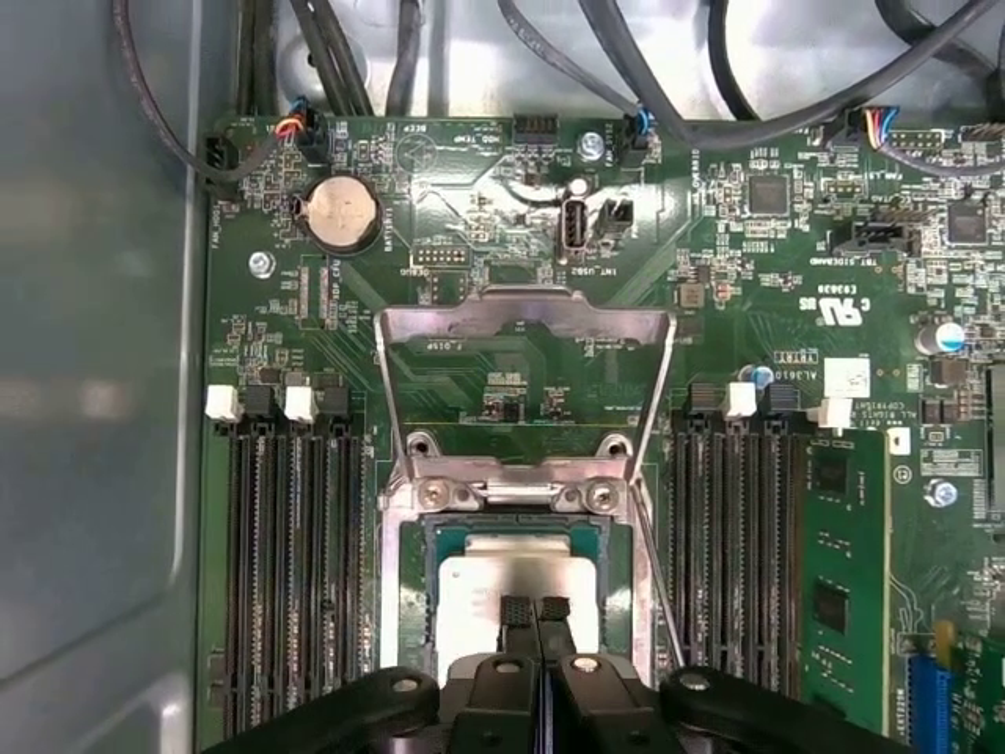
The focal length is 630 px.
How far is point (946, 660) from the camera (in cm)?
16.5
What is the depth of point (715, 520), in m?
0.17
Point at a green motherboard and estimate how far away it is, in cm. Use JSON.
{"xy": [825, 533], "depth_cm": 15.9}
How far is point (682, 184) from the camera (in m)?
0.18
